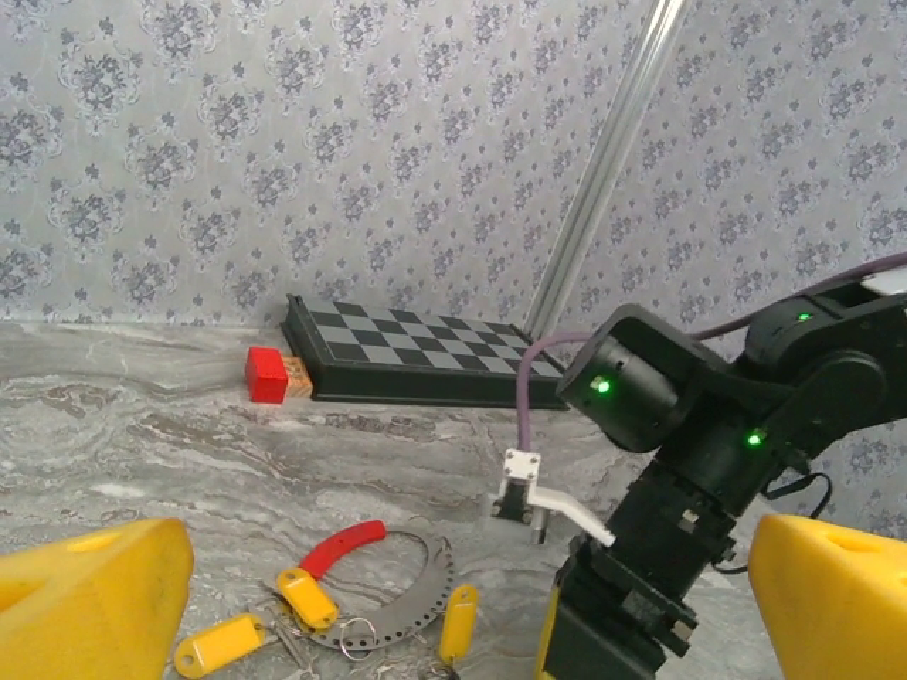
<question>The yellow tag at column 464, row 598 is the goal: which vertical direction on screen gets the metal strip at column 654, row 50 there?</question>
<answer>Down</answer>
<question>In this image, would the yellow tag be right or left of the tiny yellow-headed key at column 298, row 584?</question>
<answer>Right</answer>
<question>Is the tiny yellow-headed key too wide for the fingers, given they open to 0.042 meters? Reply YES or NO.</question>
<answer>NO</answer>
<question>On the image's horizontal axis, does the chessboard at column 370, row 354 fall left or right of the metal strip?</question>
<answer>Left</answer>
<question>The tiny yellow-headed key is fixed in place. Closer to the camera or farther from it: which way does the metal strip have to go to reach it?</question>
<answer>Closer</answer>
